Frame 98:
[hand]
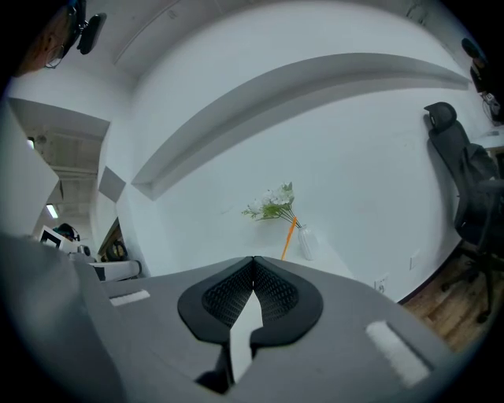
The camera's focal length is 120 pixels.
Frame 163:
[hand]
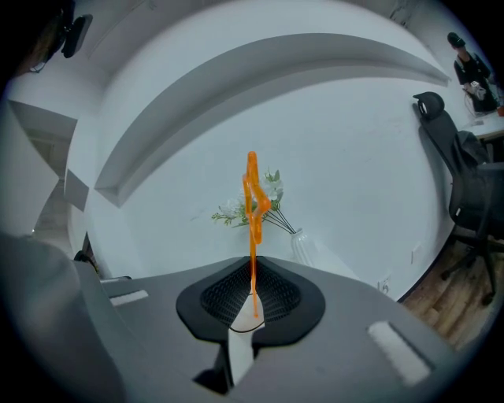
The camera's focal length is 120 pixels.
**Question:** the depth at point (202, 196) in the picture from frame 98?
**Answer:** 24.2 inches

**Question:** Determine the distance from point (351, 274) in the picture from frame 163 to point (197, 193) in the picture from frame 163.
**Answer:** 26.1 inches

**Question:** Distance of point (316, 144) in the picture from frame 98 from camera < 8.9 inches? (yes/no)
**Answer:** no

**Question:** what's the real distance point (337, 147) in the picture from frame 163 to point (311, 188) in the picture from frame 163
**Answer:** 7.1 inches

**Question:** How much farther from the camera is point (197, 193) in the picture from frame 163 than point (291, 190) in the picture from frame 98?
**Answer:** 3.2 inches

